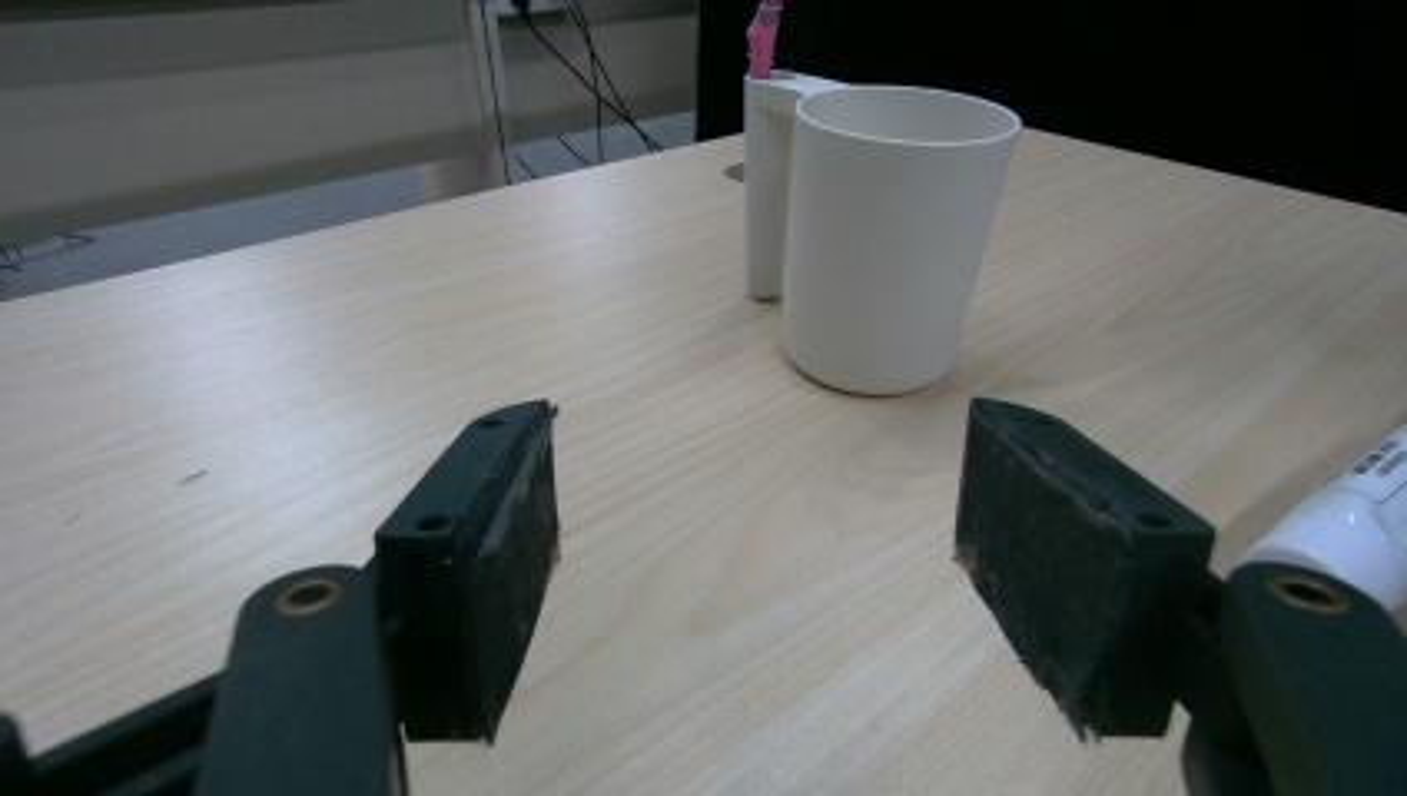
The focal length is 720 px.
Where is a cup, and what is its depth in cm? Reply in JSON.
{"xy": [897, 150], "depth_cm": 21.9}
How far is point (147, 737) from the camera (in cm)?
5.9
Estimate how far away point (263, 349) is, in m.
0.306
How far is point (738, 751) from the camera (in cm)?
16.4
